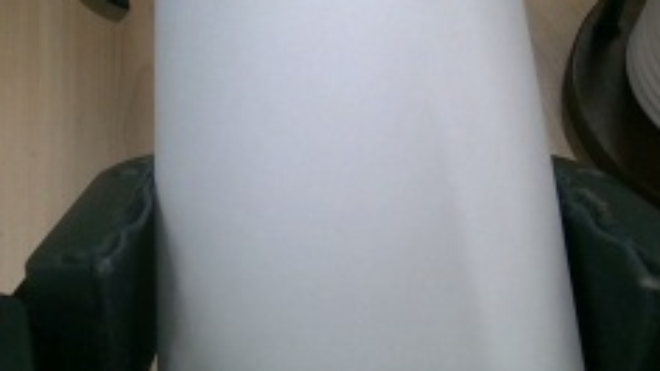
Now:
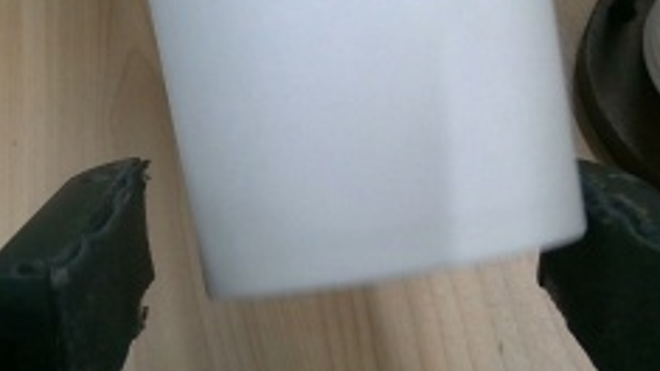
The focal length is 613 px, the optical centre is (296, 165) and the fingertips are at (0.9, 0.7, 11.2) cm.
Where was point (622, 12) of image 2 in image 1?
[606, 31]
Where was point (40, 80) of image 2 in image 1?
[57, 94]
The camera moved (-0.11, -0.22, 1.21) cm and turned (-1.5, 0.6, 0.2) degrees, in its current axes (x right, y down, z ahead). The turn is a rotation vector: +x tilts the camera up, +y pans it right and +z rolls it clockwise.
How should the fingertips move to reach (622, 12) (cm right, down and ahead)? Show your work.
In image 1: (606, 31)
Lens distortion: small
With the camera's turn undone = (606, 31) rotated by (1.5, -0.6, -0.2) degrees = (599, 14)
Parallax in x = 599 - 622 = -23 px
Pixels from centre = 599 - 296 = 303 px
Depth = (focal length * move right - pixels from centre * move ahead) / parallax = (613 * (-0.11) - 303 * 1.21) / (-23) = (-67.43 - 366.63) / (-23) = -434.06 / (-23) = 18.9 cm
Right of the camera = (x - centre x) * depth / focal length = (622 - 296) * 18.9 / 613 = 10.1 cm
Down from the camera = (y - centre y) * depth / focal length = (12 - 165) * 18.9 / 613 = -4.7 cm
From the fingertips = (right, down, depth) - fingertips = (10.1, -4.7, 18.9) - (0.9, 0.7, 11.2) = (9.2, -5.4, 7.7) cm
If I closed now, would that point be between the fingertips? no
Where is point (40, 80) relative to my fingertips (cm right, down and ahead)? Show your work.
In image 1: (57, 94)
Lens distortion: small
With the camera's turn undone = (57, 94) rotated by (1.5, -0.6, -0.2) degrees = (48, 78)
Parallax in x = 48 - 40 = 8 px, too small to triangulate
Depth: about 24.0 cm
Right of the camera = (x - centre x) * depth / focal length = (40 - 296) * 24.0 / 613 = -10.0 cm
Down from the camera = (y - centre y) * depth / focal length = (80 - 165) * 24.0 / 613 = -3.3 cm
From the fingertips = (right, down, depth) - fingertips = (-10.0, -3.3, 24.0) - (0.9, 0.7, 11.2) = (-10.9, -4.0, 12.8) cm
If I closed now, would that point be between the fingertips? no
